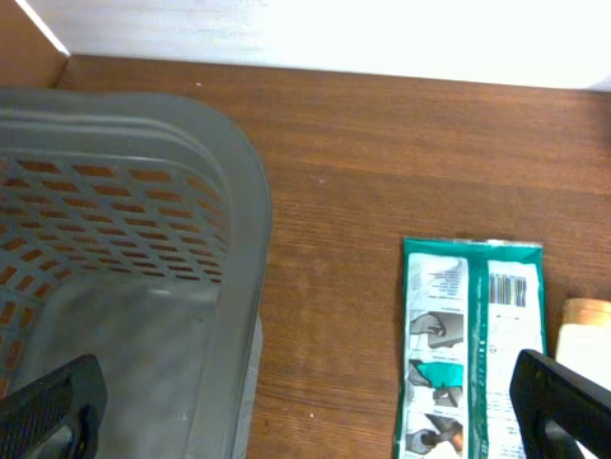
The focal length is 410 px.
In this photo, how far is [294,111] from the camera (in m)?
0.543

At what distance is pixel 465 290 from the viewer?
418 mm

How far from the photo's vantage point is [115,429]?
1.264 ft

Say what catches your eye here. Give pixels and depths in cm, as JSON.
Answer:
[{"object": "grey basket", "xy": [69, 255], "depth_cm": 39.6}]

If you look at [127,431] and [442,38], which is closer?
[127,431]

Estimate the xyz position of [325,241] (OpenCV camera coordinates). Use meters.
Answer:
(0.023, 0.014, 0.471)

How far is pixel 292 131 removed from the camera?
0.531 meters

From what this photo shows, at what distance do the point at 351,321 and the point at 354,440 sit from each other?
0.113m

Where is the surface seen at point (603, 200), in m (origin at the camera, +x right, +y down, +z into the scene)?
(0.343, -0.033, 0.466)

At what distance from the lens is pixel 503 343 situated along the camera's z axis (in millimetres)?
398

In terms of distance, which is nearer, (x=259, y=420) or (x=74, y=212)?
(x=74, y=212)

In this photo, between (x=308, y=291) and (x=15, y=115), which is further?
(x=308, y=291)

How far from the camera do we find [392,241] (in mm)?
465

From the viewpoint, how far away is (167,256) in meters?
0.363

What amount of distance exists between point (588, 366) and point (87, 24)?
0.713m

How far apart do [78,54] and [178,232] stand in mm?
471

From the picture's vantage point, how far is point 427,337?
15.94 inches

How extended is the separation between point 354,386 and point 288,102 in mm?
360
